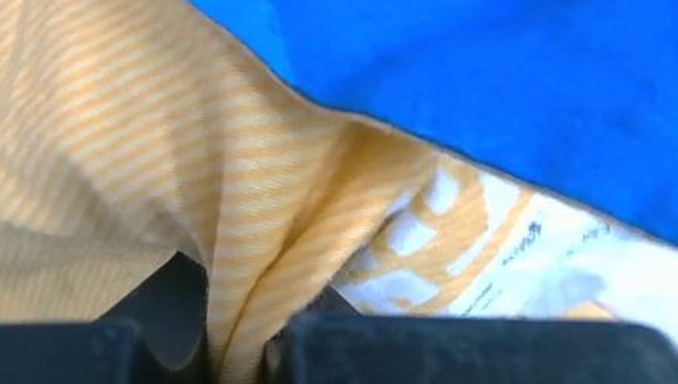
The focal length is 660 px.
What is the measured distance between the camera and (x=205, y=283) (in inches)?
3.70

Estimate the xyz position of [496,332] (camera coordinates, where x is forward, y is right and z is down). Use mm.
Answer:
(35, 8, 7)

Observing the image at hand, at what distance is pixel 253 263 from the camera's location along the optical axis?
89mm

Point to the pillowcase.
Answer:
(103,165)

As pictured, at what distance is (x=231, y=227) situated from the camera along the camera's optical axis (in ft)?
0.293

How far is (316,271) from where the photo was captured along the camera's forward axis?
0.091 m

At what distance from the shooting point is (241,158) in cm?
9.1

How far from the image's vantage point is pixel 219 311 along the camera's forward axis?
8.3cm

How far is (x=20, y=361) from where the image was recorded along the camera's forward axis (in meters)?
0.031

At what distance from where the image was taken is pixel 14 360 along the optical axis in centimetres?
3.1
